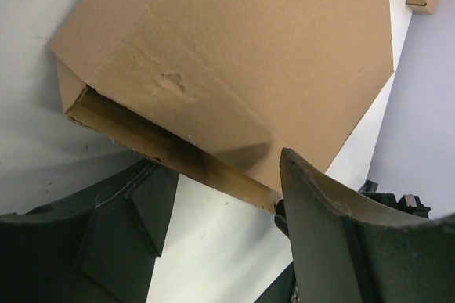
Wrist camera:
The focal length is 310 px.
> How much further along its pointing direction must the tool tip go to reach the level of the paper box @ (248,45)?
Looks like 0.4 in.
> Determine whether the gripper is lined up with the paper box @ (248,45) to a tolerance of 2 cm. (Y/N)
N
